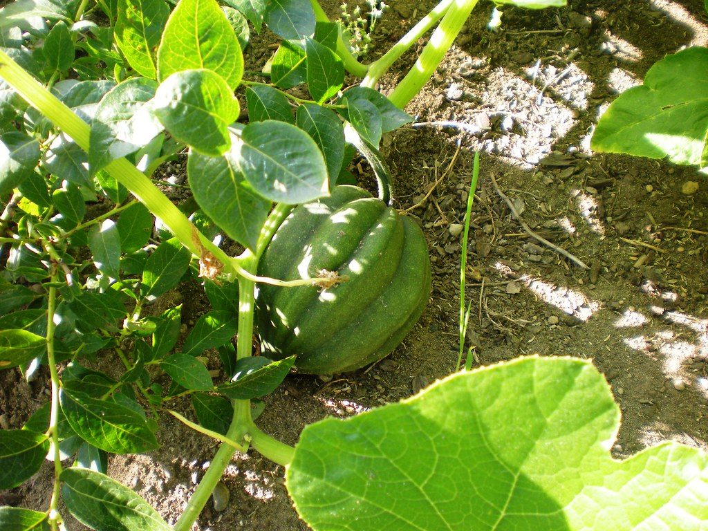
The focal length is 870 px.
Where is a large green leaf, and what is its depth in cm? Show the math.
Location: (228, 196)
Opposite edges: (197, 151), (256, 239)
Span in the image = √((256 − 197)² + (239 − 151)²) = 106 px
Physical span ≈ 5.4 cm
Distance = focal length × physical span / span in the image = 870 × 5.4 / 106 = 44.3 cm
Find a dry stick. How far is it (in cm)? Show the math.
Location: (532, 231)
Opposite edges: (489, 175), (589, 268)
Span in the image = √((589 − 489)² + (268 − 175)²) = 137 px
Physical span ≈ 10.9 cm
Distance = focal length × physical span / span in the image = 870 × 10.9 / 137 = 69.2 cm
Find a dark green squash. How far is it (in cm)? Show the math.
Location: (347, 303)
Opposite edges: (296, 365), (392, 208)
Span in the image = √((392 − 296)² + (365 − 208)²) = 184 px
Physical span ≈ 13.1 cm
Distance = focal length × physical span / span in the image = 870 × 13.1 / 184 = 61.9 cm
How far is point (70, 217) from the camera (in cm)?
55.7
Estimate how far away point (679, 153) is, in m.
0.646
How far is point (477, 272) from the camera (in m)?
0.699
